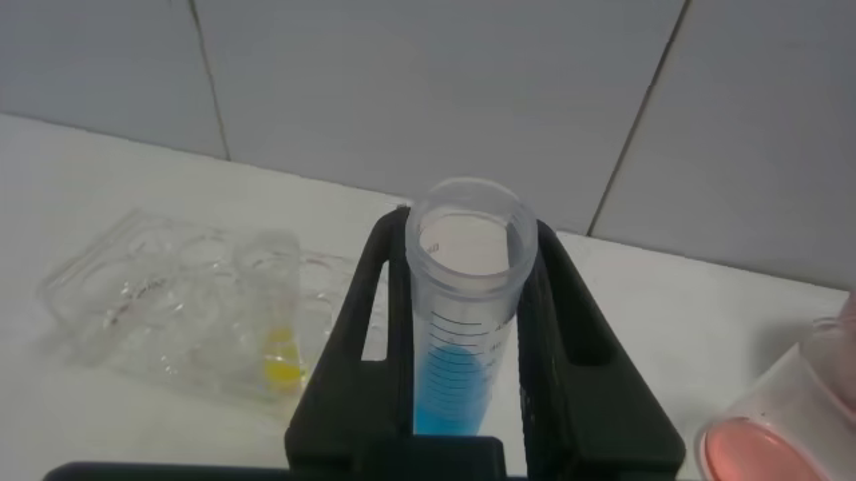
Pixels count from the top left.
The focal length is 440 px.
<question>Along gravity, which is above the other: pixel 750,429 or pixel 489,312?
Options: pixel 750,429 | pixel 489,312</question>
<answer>pixel 489,312</answer>
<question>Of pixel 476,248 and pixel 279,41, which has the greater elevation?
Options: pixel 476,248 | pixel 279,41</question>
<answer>pixel 476,248</answer>
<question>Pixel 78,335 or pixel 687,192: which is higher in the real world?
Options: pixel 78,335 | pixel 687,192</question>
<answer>pixel 687,192</answer>
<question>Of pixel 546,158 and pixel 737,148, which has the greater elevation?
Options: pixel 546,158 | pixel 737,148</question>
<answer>pixel 737,148</answer>
